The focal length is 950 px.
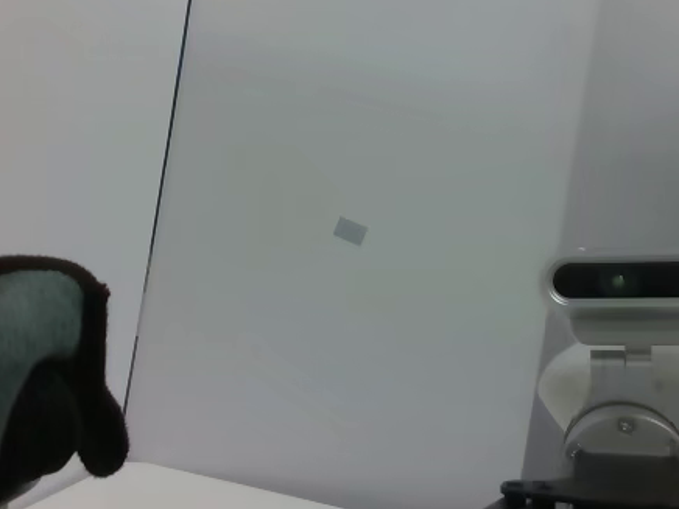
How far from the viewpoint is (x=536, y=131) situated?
87.4 cm

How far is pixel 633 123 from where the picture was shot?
1.442 metres

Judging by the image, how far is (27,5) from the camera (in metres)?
0.658

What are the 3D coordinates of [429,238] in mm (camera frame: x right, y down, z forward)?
(83, -15, 880)

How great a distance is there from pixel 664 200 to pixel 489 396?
697 millimetres

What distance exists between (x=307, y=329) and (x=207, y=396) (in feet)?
0.376

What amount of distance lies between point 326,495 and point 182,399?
0.532 feet

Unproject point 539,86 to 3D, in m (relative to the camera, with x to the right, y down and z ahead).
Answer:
(0.185, -0.156, 0.874)

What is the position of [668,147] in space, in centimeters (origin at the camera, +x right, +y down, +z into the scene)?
(49.7, -16.3, 143.9)

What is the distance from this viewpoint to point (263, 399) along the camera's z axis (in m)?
0.898

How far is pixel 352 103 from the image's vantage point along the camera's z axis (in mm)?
886

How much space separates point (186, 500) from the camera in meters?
0.825

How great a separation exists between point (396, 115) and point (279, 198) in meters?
0.134

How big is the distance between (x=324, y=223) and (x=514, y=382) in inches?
8.97

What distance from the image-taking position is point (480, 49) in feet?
2.875

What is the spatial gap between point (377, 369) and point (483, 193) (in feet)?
0.626

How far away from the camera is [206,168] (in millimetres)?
897

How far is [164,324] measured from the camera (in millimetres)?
904
